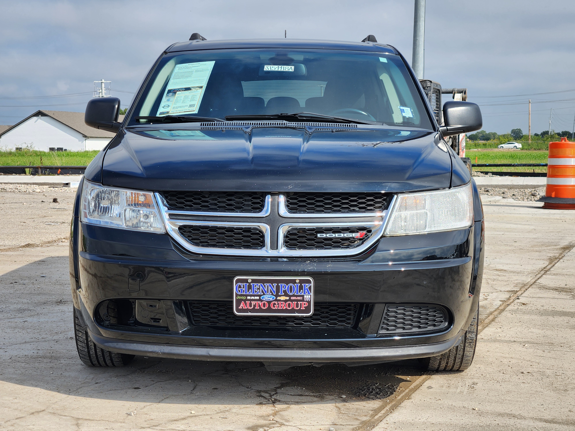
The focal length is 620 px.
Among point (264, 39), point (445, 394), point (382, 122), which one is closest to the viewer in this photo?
point (445, 394)

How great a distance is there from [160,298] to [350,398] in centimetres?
103

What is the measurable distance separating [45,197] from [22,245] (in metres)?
7.66

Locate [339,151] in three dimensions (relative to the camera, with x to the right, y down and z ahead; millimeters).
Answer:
(235, -289, 2793)

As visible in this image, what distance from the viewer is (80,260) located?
269 cm

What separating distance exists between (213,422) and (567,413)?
5.12 ft

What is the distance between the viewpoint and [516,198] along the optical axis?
1391 centimetres

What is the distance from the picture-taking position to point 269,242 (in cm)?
248

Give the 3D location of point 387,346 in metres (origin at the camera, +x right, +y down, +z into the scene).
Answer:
(0.42, 0.55, 2.58)

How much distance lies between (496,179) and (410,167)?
58.4 ft

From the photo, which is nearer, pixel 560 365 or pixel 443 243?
pixel 443 243

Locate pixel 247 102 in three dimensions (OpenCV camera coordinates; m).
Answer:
(-0.24, -0.67, 3.67)

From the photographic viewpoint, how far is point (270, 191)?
8.21 ft

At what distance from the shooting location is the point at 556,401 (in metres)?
2.88

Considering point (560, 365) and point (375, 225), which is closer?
point (375, 225)

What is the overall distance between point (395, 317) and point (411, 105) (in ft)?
5.16

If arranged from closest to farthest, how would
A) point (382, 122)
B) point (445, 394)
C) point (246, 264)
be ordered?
1. point (246, 264)
2. point (445, 394)
3. point (382, 122)

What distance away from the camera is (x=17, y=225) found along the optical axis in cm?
918

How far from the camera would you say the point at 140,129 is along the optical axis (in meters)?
3.37

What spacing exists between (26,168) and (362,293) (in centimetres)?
2571

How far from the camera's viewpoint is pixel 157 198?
2564 mm

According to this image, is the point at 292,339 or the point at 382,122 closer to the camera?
the point at 292,339

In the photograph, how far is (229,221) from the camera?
2500 millimetres
